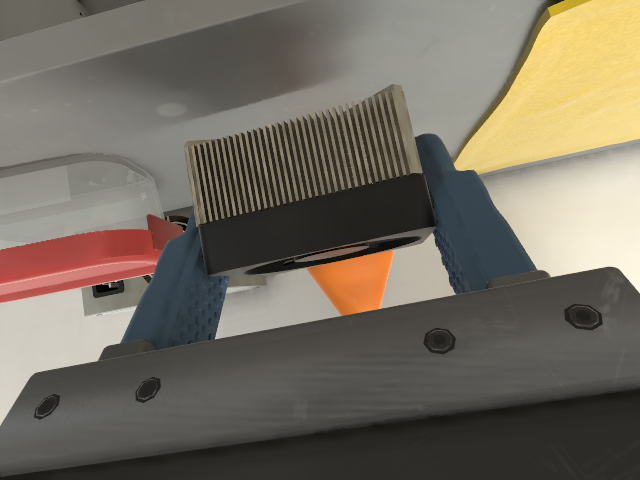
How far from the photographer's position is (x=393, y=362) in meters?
0.061

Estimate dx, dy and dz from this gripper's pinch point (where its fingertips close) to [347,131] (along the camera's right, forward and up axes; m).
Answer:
(0.009, -0.035, 0.011)

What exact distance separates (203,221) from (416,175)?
6.3 centimetres

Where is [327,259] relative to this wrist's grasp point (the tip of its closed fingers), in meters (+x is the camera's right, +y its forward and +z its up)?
(0.004, 0.027, -0.030)

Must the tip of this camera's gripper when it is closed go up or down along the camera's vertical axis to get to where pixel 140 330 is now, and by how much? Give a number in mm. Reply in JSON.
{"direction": "down", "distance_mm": 44}

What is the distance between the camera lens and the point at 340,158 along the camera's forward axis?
0.391ft

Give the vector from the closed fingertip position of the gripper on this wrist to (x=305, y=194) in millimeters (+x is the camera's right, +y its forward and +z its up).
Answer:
(-4, -40, -8)

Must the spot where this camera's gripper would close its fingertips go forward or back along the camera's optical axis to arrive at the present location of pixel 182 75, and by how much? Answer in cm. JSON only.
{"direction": "forward", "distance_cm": 2.3}

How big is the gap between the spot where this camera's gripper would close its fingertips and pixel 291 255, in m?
0.048

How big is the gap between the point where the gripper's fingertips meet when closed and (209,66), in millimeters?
75

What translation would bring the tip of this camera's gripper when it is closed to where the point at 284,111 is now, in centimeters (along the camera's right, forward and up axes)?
(-2.0, 7.6, 5.3)

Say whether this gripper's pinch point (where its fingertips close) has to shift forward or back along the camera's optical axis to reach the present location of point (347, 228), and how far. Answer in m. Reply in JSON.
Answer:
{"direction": "back", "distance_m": 0.042}

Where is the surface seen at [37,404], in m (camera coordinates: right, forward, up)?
(-0.053, 0.074, -0.031)

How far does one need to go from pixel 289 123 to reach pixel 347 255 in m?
0.079

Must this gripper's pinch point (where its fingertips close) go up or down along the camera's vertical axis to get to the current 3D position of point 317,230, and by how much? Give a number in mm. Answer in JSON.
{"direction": "down", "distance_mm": 19}

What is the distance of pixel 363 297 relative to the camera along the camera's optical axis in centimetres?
33.0

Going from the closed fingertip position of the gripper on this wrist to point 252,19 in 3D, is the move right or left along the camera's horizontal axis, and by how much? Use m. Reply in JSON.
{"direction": "left", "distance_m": 0.025}

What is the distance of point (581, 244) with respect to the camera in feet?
1.645

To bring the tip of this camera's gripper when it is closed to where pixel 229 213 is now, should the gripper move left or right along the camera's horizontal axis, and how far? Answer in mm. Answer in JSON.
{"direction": "left", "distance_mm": 26}

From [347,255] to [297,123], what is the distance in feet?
0.256
